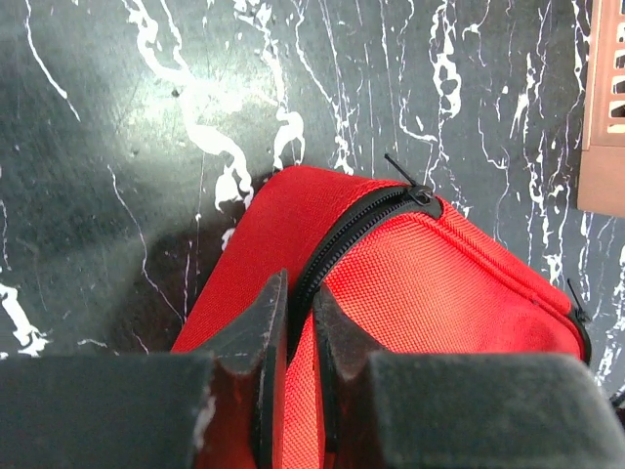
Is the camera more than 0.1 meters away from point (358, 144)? yep
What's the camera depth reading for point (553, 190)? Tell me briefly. 0.362 meters or so.
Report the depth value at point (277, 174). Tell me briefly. About 0.214 meters.
